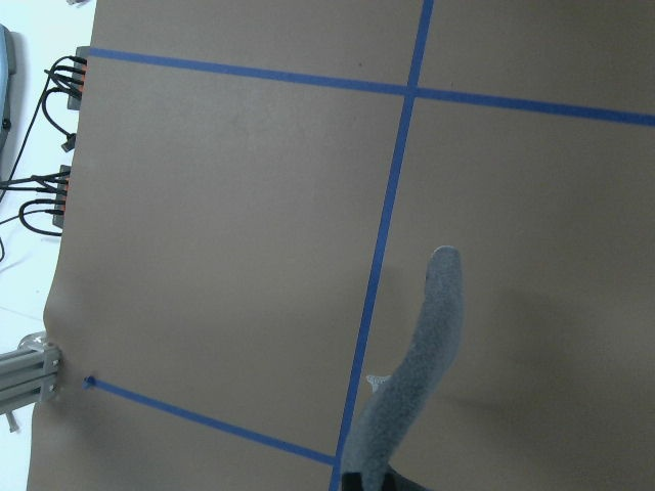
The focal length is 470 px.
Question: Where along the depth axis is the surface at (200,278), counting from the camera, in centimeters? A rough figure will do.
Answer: 54 centimeters.

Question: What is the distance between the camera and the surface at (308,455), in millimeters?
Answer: 507 millimeters.

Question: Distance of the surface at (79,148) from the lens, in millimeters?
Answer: 583 millimeters.

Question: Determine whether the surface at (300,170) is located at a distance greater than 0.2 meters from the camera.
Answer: Yes.

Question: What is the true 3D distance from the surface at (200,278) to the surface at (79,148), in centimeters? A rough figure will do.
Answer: 23 centimeters.

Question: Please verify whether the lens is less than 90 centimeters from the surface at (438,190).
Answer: Yes.

